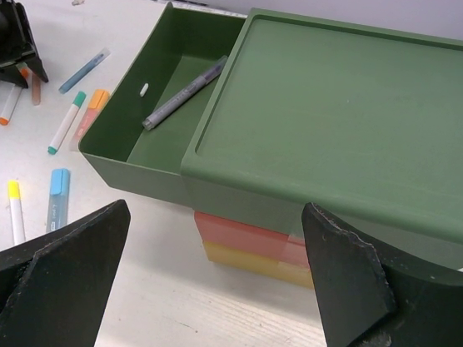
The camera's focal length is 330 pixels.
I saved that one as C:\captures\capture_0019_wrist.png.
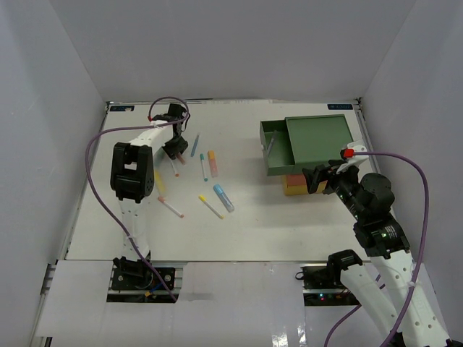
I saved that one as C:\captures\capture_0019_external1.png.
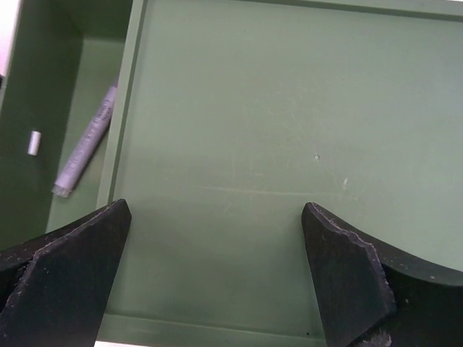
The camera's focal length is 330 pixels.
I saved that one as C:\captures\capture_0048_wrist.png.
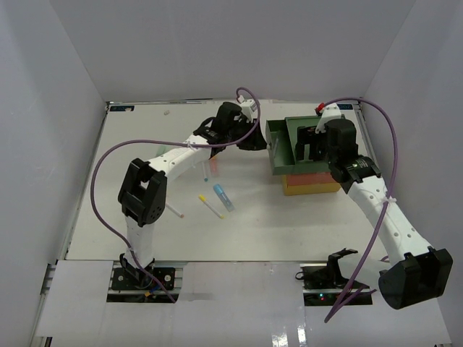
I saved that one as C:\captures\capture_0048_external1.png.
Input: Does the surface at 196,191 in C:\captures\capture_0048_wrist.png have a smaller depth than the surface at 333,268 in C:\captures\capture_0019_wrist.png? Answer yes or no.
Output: no
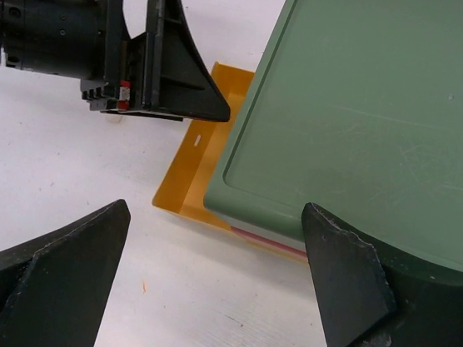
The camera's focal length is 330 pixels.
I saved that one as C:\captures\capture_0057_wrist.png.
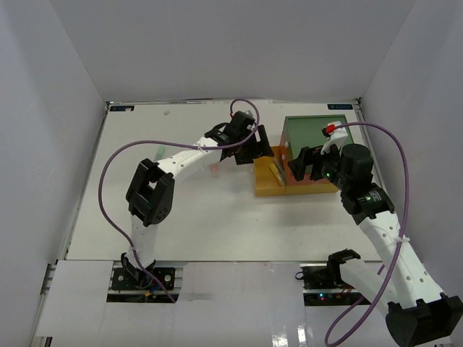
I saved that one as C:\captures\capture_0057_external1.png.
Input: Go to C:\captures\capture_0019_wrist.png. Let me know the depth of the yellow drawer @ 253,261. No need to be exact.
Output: about 35 cm
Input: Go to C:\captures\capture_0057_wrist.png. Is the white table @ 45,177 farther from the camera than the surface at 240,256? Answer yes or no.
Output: yes
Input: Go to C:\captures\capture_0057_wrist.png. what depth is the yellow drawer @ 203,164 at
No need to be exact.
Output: about 41 cm
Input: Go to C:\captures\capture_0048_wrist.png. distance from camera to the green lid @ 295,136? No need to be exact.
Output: about 16 cm
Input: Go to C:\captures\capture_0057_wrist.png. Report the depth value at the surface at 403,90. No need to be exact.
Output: about 17 cm
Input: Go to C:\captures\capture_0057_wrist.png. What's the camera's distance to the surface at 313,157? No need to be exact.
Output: about 17 cm
